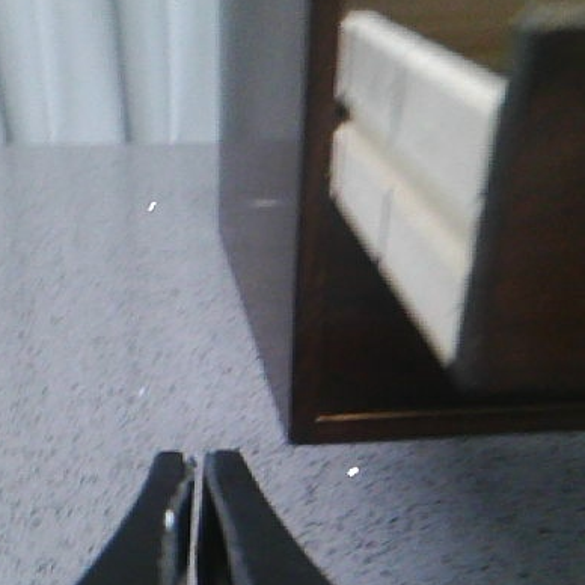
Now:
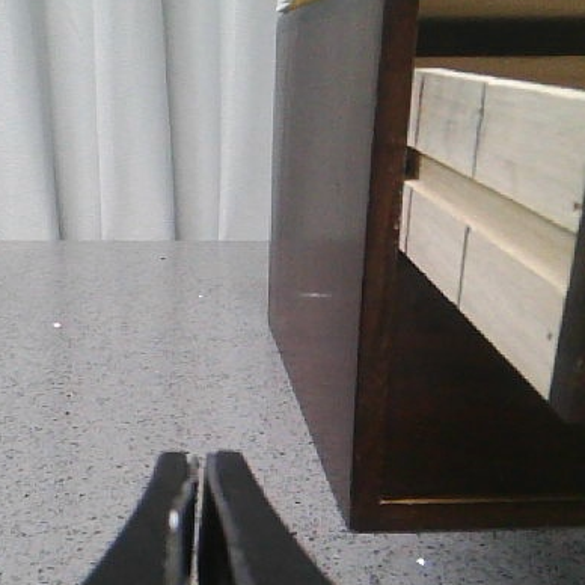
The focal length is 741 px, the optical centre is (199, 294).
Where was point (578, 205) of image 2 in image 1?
[481, 195]
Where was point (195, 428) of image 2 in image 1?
[147, 346]
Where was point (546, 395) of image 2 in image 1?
[449, 365]
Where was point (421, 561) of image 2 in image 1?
[353, 471]
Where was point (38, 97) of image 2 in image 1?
out of view
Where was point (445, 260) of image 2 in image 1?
[370, 213]
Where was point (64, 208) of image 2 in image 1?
[10, 109]
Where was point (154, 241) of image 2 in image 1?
[104, 145]
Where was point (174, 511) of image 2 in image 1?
on the gripper
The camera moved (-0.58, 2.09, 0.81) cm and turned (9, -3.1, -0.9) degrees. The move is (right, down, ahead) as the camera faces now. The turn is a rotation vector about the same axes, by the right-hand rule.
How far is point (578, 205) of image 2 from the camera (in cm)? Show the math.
Match in image 1: (481, 195)
Lens distortion: small
Without the rotation = (481, 195) rotated by (-9, 3.1, 0.9) degrees = (526, 316)
Shift in y = 316 − 205 = 111 px
Pixels from centre = 316 − 294 = 22 px
Depth = (focal length × move down − pixels from centre × move ahead) ÷ shift = (741 × 2.09 − 22 × 0.81) ÷ 111 = (1548.69 − 17.82) ÷ 111 = 1530.87 ÷ 111 = 13.8 cm
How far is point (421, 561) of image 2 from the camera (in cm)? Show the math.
Match in image 1: (353, 471)
Lens distortion: small
Without the rotation = (353, 471) rotated by (-9, 3.1, 0.9) degrees = (401, 606)
Shift in y = 606 − 561 = 45 px
Pixels from centre = 606 − 294 = 312 px
Depth = (focal length × move down − pixels from centre × move ahead) ÷ shift = (741 × 2.09 − 312 × 0.81) ÷ 45 = (1548.69 − 252.72) ÷ 45 = 1295.97 ÷ 45 = 28.8 cm
